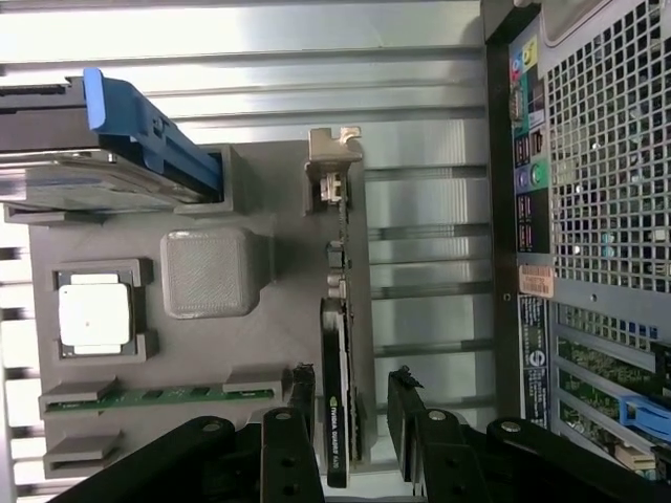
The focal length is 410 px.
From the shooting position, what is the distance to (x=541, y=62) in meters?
0.23

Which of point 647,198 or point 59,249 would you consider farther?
point 59,249

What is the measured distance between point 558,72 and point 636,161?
77 millimetres

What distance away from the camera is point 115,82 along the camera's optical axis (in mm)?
113

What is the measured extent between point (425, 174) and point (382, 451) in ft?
0.63

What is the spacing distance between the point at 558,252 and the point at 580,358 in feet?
0.20

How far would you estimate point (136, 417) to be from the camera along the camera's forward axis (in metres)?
0.27

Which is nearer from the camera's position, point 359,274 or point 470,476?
point 470,476

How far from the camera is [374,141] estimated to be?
0.907 feet

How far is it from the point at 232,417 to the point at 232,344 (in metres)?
0.05

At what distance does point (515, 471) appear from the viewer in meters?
0.09

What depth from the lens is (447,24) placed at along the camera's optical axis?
0.28 metres

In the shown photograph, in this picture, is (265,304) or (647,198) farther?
(265,304)

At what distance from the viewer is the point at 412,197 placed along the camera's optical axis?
27.8cm

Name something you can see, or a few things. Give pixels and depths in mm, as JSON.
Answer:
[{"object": "grey holder", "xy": [209, 345], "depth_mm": 270}, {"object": "gpu", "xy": [339, 313], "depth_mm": 199}]

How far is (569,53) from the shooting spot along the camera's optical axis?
202mm

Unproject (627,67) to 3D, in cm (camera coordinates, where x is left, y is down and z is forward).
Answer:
(-11.9, -7.7, 16.6)

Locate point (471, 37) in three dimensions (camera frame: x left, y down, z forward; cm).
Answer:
(-9.2, -14.7, 27.5)
